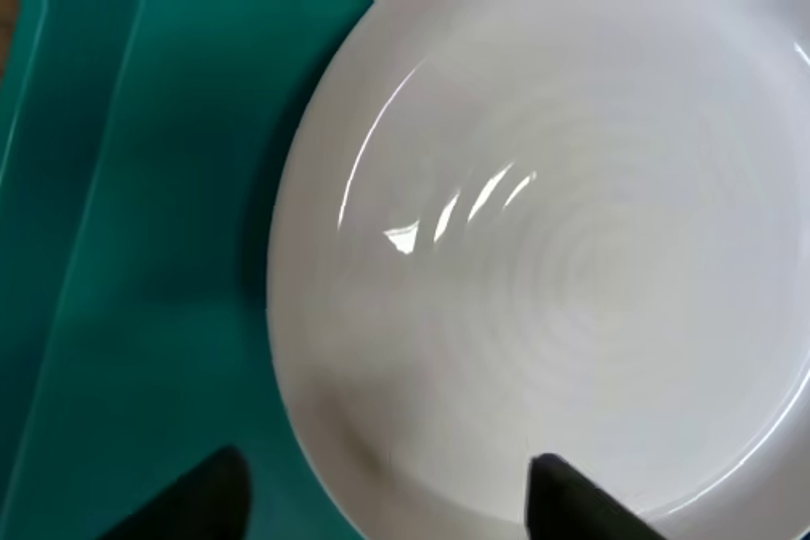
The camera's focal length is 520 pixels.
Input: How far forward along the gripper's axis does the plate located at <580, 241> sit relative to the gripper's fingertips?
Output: 6.2 cm.
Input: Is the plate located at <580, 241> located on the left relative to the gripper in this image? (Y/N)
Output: N.
